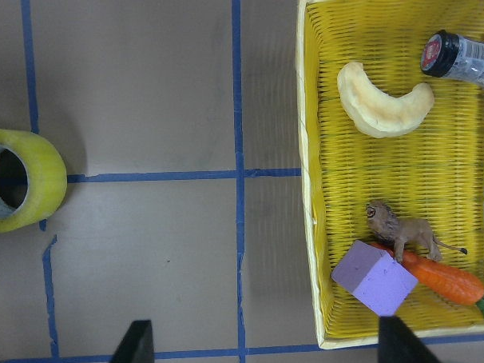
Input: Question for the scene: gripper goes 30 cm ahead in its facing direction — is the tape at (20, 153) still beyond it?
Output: No.
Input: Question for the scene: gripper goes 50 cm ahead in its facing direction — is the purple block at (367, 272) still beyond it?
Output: No.
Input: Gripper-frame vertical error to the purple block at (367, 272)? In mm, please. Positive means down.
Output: 55
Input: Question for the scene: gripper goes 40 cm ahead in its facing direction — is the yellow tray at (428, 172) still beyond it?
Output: No.
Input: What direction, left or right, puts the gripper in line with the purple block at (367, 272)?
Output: right
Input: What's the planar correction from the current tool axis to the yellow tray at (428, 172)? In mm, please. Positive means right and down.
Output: [225, -52]
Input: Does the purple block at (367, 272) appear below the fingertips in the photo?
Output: No.
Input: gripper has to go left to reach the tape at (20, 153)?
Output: Yes.
